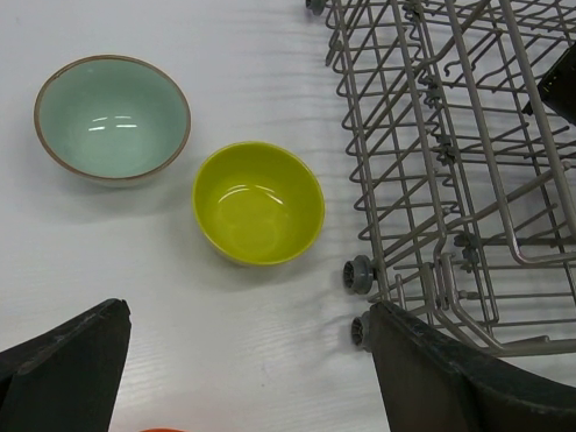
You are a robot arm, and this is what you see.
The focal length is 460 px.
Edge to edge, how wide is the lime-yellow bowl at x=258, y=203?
About 11.3 centimetres
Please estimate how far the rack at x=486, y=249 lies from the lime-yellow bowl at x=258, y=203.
About 23.9 centimetres
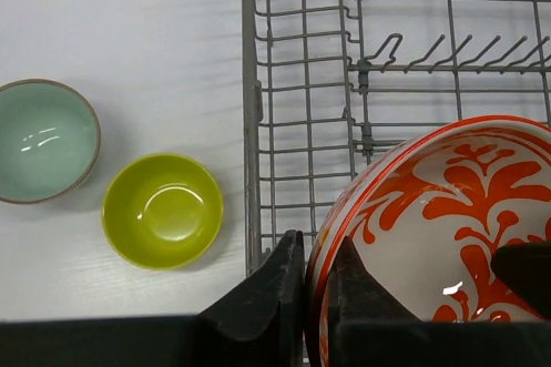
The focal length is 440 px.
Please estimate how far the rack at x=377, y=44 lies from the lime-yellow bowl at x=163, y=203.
About 30.1 centimetres
